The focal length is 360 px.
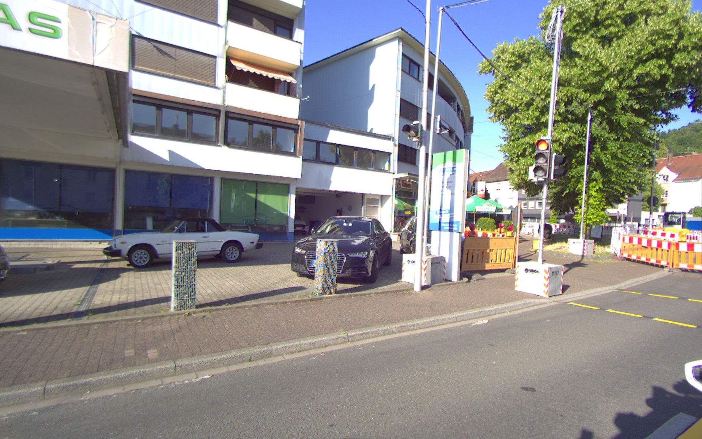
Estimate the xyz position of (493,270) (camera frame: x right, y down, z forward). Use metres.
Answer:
(4.06, 1.34, 10.45)

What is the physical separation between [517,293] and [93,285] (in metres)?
8.40

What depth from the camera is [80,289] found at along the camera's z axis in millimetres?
6496

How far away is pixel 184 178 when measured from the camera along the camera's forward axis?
1570cm

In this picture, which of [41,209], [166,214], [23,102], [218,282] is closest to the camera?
[218,282]

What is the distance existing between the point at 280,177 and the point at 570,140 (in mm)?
13277

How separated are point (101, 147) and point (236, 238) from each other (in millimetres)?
7295

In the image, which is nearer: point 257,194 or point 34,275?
point 34,275

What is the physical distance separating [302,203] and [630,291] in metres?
21.7

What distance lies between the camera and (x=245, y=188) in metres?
17.1

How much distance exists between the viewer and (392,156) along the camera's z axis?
70.7ft

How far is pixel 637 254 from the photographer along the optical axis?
14261mm

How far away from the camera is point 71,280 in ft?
23.6

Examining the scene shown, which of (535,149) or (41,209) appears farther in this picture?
(41,209)

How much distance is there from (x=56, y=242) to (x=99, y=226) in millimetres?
1456

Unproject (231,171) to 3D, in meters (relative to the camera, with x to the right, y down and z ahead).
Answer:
(-5.64, -2.27, 16.63)

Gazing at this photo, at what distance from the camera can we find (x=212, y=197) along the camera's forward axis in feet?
53.3

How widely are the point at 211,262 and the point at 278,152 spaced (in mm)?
8176

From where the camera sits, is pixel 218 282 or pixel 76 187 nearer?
pixel 218 282

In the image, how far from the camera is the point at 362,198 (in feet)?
69.6

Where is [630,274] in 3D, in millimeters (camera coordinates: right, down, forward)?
(8361, 1526, 10885)

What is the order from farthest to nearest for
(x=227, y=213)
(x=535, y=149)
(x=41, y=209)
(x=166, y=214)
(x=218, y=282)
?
(x=227, y=213) → (x=166, y=214) → (x=41, y=209) → (x=535, y=149) → (x=218, y=282)

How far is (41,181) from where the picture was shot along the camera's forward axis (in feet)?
43.3
